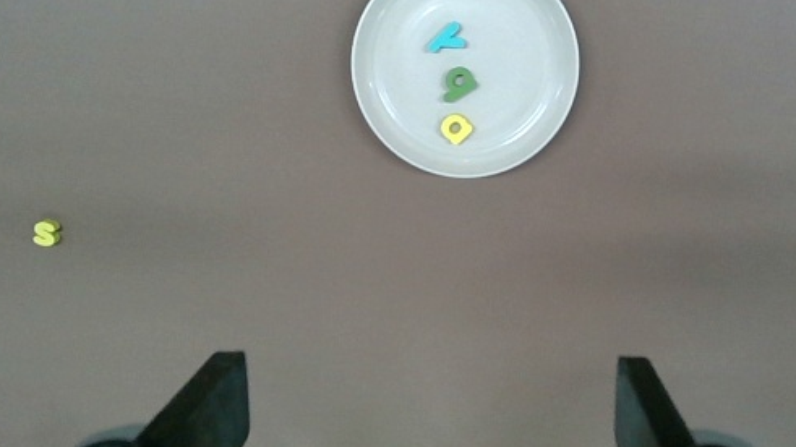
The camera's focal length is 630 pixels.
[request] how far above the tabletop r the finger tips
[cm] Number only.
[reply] 42.5
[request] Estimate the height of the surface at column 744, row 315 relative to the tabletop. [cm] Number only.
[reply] 0.0
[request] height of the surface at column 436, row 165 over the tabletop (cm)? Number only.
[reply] 1.8
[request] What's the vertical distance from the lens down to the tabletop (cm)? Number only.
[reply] 57.2
